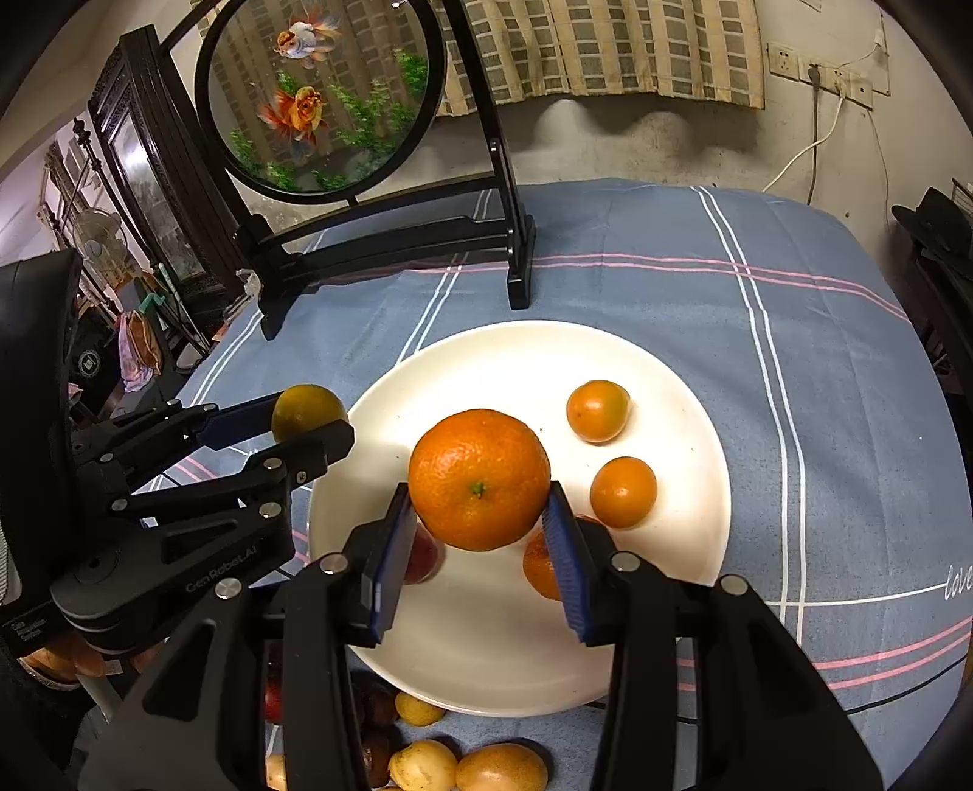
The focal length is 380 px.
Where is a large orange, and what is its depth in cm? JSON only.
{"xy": [478, 468], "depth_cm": 10.0}
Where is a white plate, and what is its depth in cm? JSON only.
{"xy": [474, 644], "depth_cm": 17.3}
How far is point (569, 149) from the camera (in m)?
0.80
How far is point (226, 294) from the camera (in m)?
1.27
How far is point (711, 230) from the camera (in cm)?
31.6
